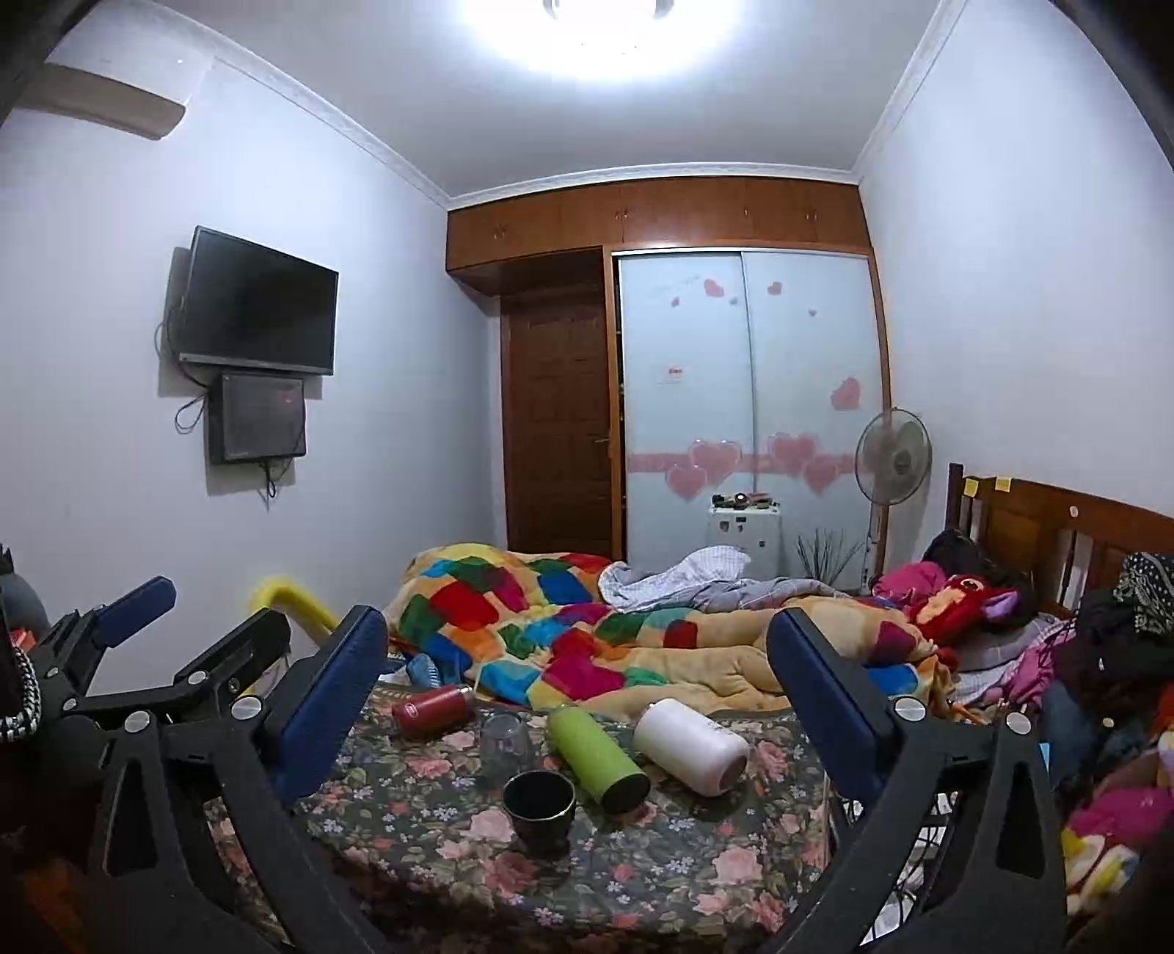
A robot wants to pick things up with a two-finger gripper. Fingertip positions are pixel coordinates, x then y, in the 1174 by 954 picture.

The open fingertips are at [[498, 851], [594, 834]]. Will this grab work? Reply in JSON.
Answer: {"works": false, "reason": "slips"}

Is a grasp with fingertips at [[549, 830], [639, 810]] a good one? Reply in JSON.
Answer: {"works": false, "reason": "finger_hits_object"}

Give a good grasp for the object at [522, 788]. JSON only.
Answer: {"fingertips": [[495, 817], [586, 806]]}

